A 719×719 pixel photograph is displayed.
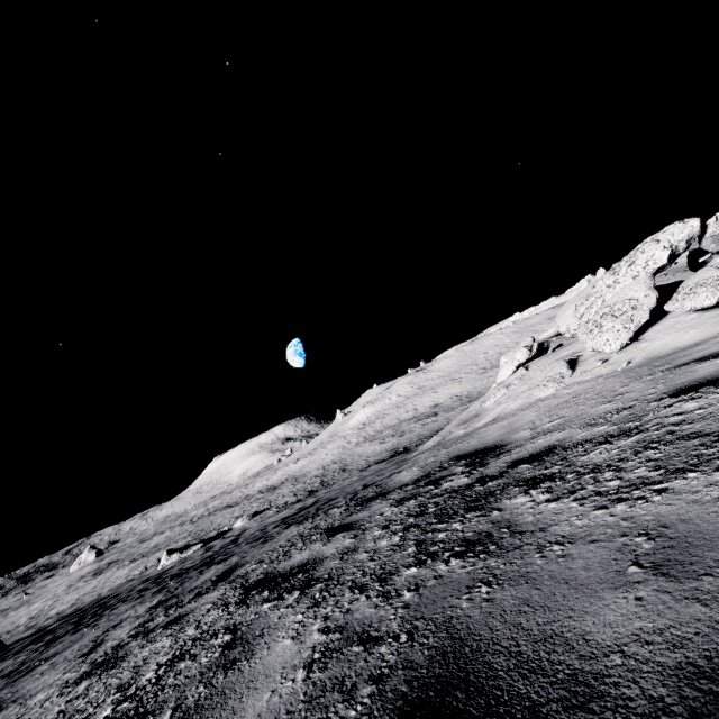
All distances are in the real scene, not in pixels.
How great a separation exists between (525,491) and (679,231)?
645 centimetres

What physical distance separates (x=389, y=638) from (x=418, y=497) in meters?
2.47

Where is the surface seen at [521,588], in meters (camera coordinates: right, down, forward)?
(0.64, 0.90, 1.42)

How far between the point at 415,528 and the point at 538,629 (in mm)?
1754

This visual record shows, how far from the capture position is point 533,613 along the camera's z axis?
1.24 metres

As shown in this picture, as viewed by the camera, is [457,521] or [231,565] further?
[231,565]

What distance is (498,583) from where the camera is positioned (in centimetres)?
153

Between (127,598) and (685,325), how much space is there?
53.1ft

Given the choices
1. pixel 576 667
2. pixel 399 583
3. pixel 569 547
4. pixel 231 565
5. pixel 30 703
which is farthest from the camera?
pixel 231 565

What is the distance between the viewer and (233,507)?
58906 millimetres

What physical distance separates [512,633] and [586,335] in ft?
21.0

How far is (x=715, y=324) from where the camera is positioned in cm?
446

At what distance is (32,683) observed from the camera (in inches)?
186

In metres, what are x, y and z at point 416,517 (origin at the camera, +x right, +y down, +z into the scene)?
(0.50, 1.38, 3.15)

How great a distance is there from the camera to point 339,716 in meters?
1.20

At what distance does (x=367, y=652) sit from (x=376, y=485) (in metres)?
4.91

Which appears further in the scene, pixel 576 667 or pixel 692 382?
pixel 692 382

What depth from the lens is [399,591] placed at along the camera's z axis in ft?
6.22

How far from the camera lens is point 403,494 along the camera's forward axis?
441cm

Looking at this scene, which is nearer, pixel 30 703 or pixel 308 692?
pixel 308 692

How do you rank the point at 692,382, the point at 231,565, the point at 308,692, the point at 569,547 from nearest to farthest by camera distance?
the point at 308,692
the point at 569,547
the point at 692,382
the point at 231,565

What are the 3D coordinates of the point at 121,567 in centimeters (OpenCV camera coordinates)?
(-3294, 2889, 4984)

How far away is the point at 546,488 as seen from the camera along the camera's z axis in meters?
2.32
